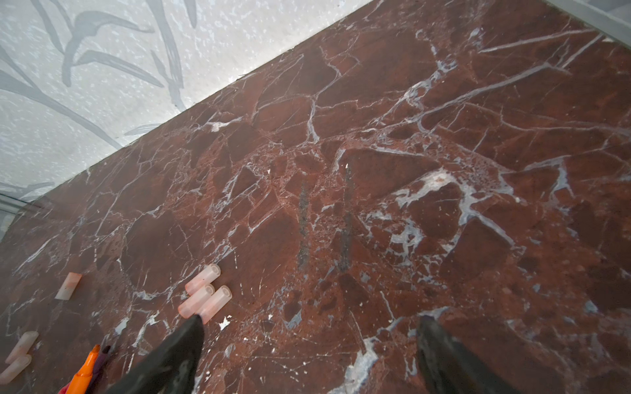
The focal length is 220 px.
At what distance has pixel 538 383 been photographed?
0.13 m

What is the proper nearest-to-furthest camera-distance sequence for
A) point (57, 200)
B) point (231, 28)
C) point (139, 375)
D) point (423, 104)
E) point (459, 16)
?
point (139, 375) < point (423, 104) < point (459, 16) < point (231, 28) < point (57, 200)

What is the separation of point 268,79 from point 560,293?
0.41m

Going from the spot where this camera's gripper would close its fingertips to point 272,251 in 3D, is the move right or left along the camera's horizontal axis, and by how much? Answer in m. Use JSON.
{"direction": "left", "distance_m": 0.035}

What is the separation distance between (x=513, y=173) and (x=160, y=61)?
1.823ft

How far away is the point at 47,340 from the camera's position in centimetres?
31.6

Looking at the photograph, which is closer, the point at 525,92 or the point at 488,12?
the point at 525,92

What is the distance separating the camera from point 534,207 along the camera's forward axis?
0.534 feet

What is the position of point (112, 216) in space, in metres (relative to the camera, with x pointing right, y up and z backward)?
(-0.346, -0.030, -0.393)

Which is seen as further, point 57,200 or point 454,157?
point 57,200

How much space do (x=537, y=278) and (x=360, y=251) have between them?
11.7 centimetres

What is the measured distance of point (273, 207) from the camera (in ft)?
0.85

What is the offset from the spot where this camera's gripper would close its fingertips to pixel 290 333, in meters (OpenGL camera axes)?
(-0.013, -0.059, -0.097)

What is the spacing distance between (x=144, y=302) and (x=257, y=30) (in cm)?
44.4

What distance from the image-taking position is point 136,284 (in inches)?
11.58

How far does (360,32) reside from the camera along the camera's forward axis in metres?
0.34

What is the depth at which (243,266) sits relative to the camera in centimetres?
24.1

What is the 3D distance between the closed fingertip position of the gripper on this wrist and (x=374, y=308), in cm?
10.2

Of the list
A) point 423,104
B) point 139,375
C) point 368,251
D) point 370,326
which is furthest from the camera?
point 423,104

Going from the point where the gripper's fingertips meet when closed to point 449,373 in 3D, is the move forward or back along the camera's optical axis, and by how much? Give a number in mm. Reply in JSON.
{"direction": "back", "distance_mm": 22}

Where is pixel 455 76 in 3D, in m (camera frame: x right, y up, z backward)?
(0.160, 0.124, -0.238)

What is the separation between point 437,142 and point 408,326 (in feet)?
0.51

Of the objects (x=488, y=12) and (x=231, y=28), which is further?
(x=231, y=28)

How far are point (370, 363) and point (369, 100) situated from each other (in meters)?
0.25

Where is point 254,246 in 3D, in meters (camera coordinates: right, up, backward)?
(-0.059, -0.050, -0.246)

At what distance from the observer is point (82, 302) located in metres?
0.32

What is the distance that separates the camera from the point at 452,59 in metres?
0.25
